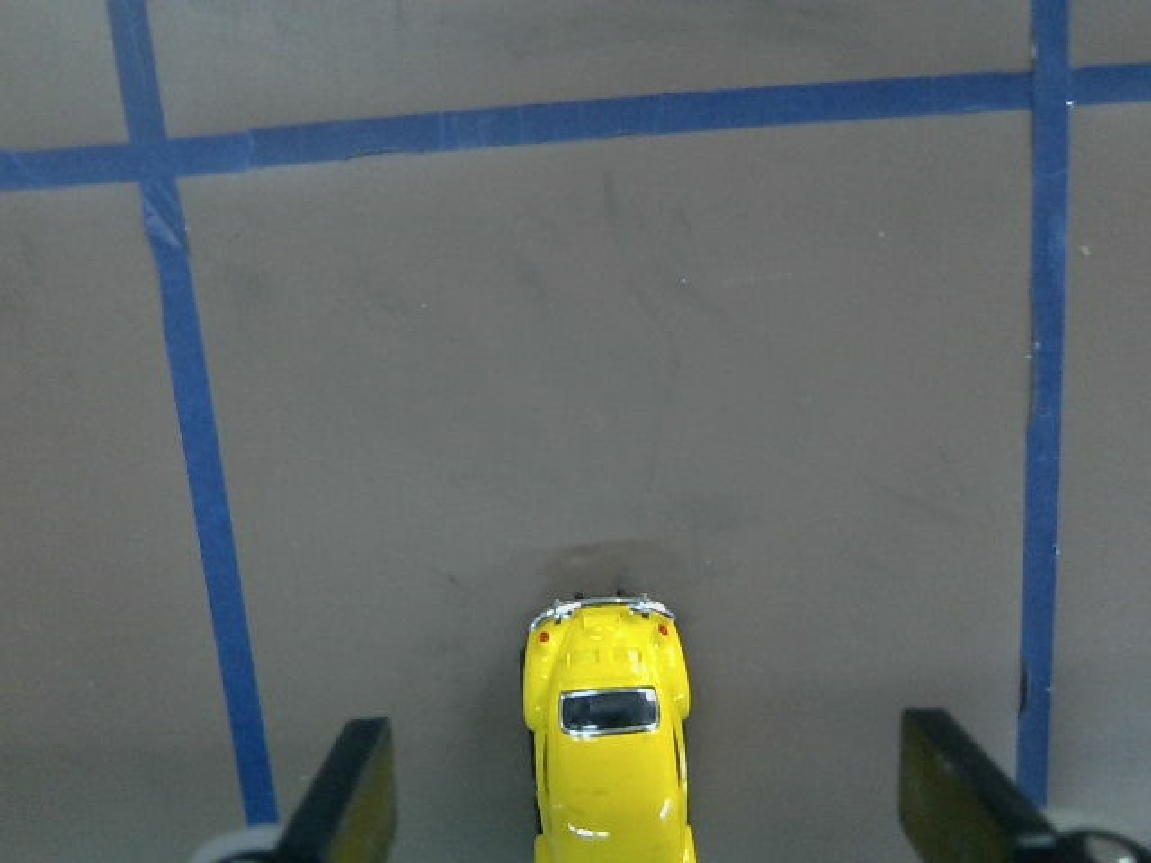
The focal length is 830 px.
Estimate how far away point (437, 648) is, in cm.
24.8
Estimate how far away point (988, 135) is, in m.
0.222
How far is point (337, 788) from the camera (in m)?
0.120
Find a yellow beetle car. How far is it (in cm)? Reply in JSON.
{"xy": [605, 669], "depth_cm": 22.3}
